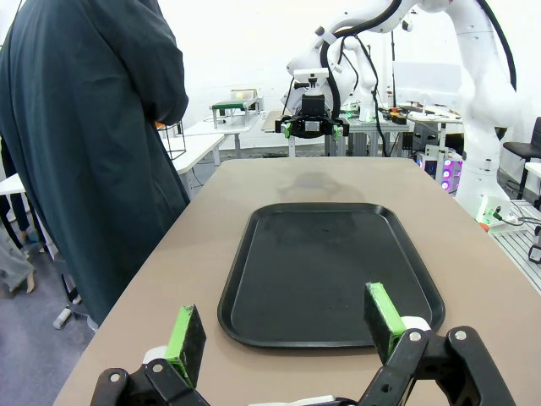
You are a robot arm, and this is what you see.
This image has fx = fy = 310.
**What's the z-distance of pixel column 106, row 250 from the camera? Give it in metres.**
0.498 metres or so.

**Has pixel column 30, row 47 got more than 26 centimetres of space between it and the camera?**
yep

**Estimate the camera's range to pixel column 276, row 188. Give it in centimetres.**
Looks like 70.7 centimetres.

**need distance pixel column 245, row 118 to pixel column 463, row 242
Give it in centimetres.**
Around 243.9 centimetres, point to point.

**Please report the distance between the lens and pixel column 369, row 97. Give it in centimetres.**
232.9 centimetres, roughly.

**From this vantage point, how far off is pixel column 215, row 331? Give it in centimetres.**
Close to 32.5 centimetres.

